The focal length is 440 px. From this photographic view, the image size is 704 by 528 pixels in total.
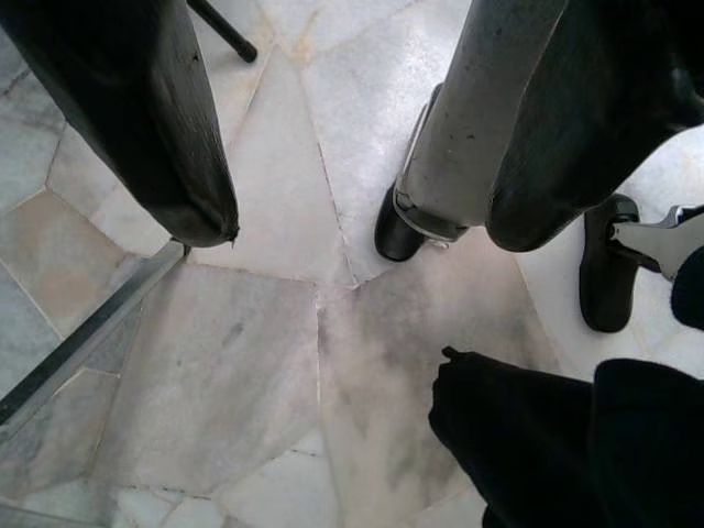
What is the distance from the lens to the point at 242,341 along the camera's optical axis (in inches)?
23.32

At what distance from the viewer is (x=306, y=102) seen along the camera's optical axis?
600 mm

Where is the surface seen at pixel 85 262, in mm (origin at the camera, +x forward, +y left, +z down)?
(598, 365, -13)

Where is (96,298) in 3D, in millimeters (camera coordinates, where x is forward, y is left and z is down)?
(599, 350, 36)

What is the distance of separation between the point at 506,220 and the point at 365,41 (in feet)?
1.977

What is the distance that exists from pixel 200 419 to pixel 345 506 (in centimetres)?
22.6

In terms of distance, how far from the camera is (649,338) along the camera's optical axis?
58.4cm

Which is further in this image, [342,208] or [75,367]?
[342,208]

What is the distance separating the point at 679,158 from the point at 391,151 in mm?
410

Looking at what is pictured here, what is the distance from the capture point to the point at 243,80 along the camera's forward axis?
0.600 metres

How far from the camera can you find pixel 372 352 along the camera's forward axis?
0.589 m

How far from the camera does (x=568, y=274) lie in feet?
1.942

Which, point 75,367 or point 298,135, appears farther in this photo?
point 298,135

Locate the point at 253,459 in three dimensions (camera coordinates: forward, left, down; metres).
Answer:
(0.587, 0.132, 0.250)

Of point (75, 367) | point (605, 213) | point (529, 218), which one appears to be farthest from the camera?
point (605, 213)

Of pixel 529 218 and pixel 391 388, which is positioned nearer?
pixel 529 218

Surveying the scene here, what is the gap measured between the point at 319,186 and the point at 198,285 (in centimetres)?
21.1

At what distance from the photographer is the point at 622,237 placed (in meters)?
0.547

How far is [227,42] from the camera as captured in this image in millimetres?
578

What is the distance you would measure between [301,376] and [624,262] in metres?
0.444

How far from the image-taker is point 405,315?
590 millimetres

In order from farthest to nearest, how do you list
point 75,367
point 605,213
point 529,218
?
point 605,213 > point 75,367 > point 529,218

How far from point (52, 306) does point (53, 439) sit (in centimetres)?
17.8
